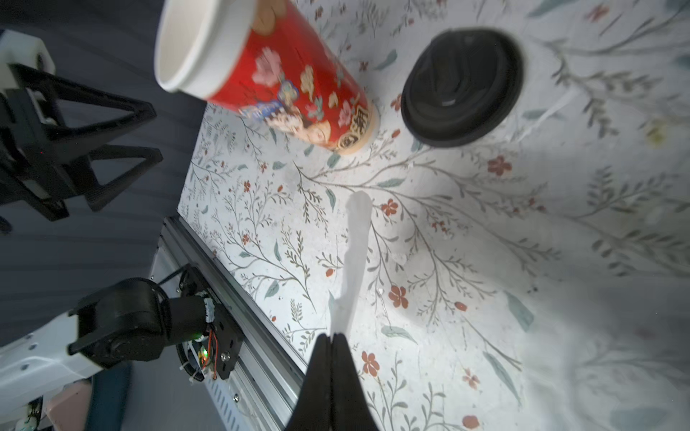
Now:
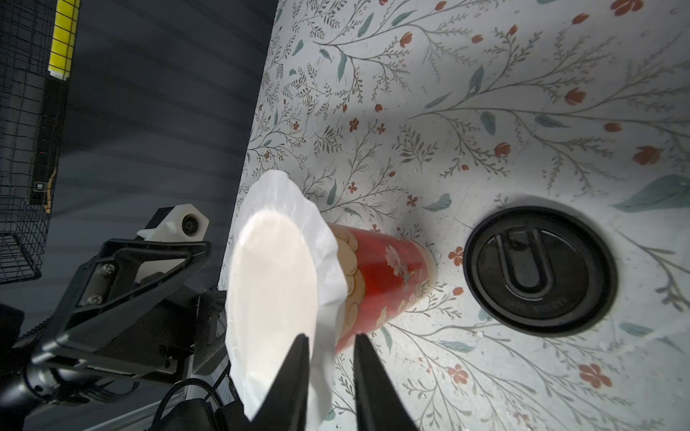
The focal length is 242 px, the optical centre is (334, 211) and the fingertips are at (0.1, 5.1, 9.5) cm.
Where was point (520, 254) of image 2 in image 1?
[446, 66]
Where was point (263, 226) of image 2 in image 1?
out of view
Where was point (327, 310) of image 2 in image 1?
out of view
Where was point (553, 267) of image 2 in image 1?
[471, 64]
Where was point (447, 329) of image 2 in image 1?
[384, 171]
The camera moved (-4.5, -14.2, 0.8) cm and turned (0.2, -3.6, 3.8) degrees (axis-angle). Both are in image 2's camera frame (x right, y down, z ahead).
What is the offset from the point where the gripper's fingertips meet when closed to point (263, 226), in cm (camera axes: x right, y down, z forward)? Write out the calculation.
Same point in image 1: out of view, so can't triangulate
Depth ≈ 13.5 cm
Right of the camera = (x − centre x) × depth ÷ focal length = (263 − 334) × 13.5 ÷ 242 = -4.0 cm
Down from the camera = (y − centre y) × depth ÷ focal length = (226 − 211) × 13.5 ÷ 242 = 0.8 cm
Offset = (right, down, depth) − fingertips = (-4.0, 0.8, 13.5) − (0.1, 5.1, 9.5) = (-4.1, -4.3, 4.0) cm
Between the fingers? no
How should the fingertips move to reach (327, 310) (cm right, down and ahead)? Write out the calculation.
Same point in image 1: out of view, so can't triangulate
Depth ≈ 9.8 cm
Right of the camera ≈ -0.3 cm
Down from the camera ≈ 3.7 cm
Offset = (right, down, depth) − fingertips = (-0.3, 3.7, 9.8) − (0.1, 5.1, 9.5) = (-0.4, -1.4, 0.3) cm
Between the fingers? maybe
